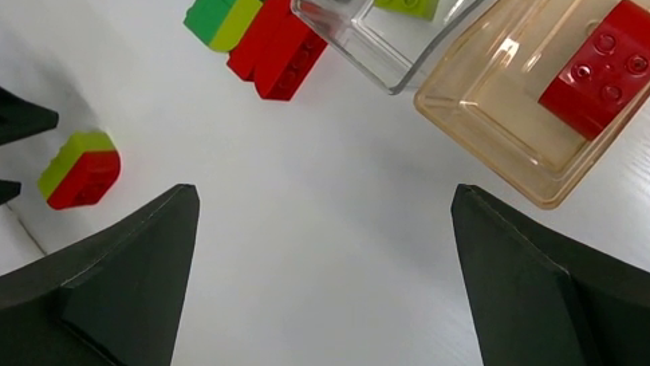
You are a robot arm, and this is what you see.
Input: Camera's view: is leftward or rightward the way to push the loose red brick at x=278, y=47 so it ends up touching the single red block at x=610, y=67?
Output: Rightward.
Input: Suppose a tracker confused the two and placed the single red block at x=610, y=67 at the loose red brick at x=278, y=47's location. In the image, is its error toward the right or left?
Output: Left.
